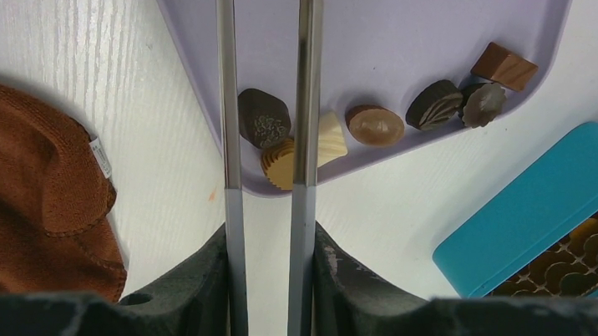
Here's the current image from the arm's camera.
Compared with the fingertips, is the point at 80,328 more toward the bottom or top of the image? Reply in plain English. The point at 80,328 is nearer the bottom of the image than the fingertips.
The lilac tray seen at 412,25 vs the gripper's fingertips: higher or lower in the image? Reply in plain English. The lilac tray seen at 412,25 is higher in the image.
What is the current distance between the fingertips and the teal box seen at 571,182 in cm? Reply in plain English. The teal box is 27.2 cm away.
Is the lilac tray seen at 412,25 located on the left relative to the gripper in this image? No.
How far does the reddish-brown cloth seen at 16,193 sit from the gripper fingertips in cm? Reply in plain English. It's 15.2 cm.
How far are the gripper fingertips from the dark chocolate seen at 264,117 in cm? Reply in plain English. That's about 6.9 cm.
